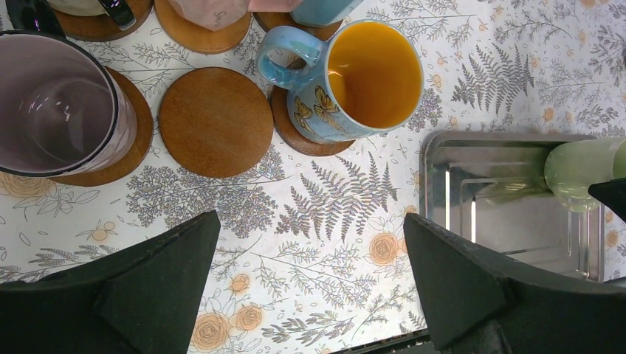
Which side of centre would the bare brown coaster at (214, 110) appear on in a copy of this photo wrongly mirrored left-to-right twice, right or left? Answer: Left
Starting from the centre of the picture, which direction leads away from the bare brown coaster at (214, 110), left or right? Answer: Right
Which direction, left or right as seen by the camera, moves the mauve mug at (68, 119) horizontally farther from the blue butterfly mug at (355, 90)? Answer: Left
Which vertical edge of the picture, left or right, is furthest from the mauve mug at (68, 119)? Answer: Right
